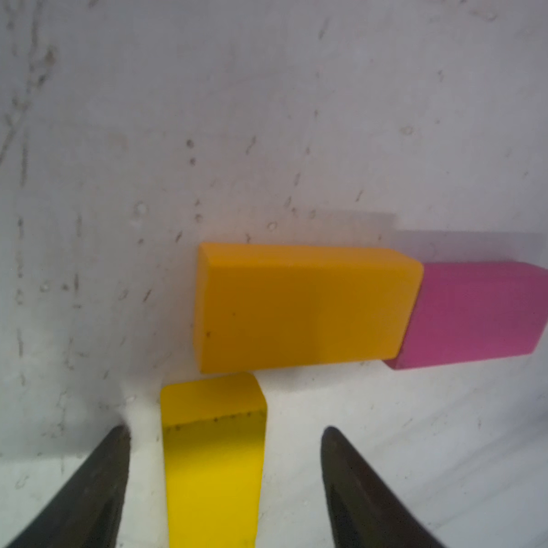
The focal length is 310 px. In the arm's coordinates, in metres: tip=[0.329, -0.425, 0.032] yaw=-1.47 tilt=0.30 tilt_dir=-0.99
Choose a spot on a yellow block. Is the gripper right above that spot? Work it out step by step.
Yellow block: at (212, 474)
Where the gripper would land: (228, 444)
Error right in the image ~ -0.006 m
Error up in the image ~ -0.002 m
Image right, in the arm's axes = (cos(yaw), sin(yaw)) = (cos(-1.47), sin(-1.47)) = (0.101, -0.995)
Image up, in the arm's axes = (-sin(yaw), cos(yaw)) = (0.995, 0.101)
Move = error right * image right + error up * image up = -0.006 * (0.101, -0.995) + (-0.002) * (0.995, 0.101) = (-0.003, 0.006) m
Goal = tip + move = (0.329, -0.425) + (-0.003, 0.006) = (0.326, -0.419) m
Distance to move = sqrt((-0.003)**2 + 0.006**2) = 0.007 m
Lined up (within 0.02 m)? 0.007 < 0.02, so yes
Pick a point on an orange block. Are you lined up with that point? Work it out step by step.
Orange block: at (301, 309)
Where the gripper would land: (228, 444)
Error right in the image ~ 0.017 m
Error up in the image ~ 0.045 m
Image right, in the arm's axes = (cos(yaw), sin(yaw)) = (cos(-1.47), sin(-1.47)) = (0.101, -0.995)
Image up, in the arm's axes = (-sin(yaw), cos(yaw)) = (0.995, 0.101)
Move = error right * image right + error up * image up = 0.017 * (0.101, -0.995) + 0.045 * (0.995, 0.101) = (0.046, -0.012) m
Goal = tip + move = (0.329, -0.425) + (0.046, -0.012) = (0.375, -0.437) m
Distance to move = sqrt(0.046**2 + (-0.012)**2) = 0.048 m
Lined up (within 0.02 m)? 0.048 >= 0.02, so no
